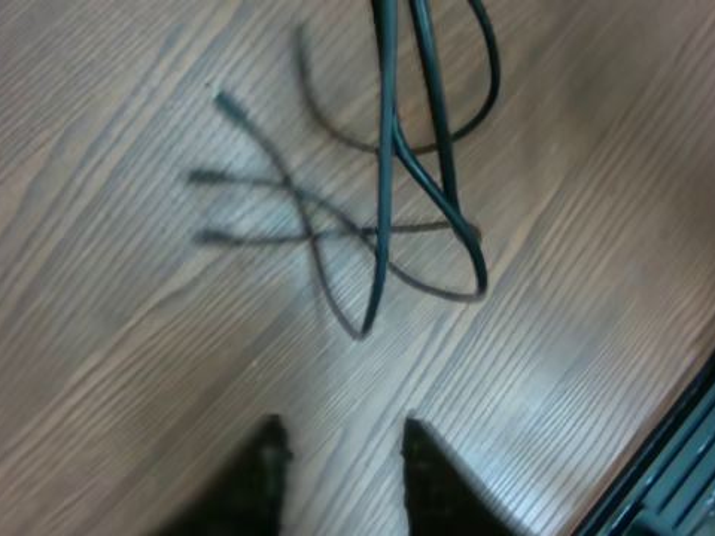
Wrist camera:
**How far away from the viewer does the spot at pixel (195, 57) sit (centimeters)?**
Roughly 34.0 centimeters.

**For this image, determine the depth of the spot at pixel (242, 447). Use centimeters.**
It's about 34.6 centimeters away.

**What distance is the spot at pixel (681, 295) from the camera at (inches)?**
Maybe 16.2 inches.

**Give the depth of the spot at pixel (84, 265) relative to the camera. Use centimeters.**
32.7 centimeters.

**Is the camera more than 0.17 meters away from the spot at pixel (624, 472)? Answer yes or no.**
Yes.

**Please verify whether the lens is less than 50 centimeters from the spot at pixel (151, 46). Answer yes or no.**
Yes.

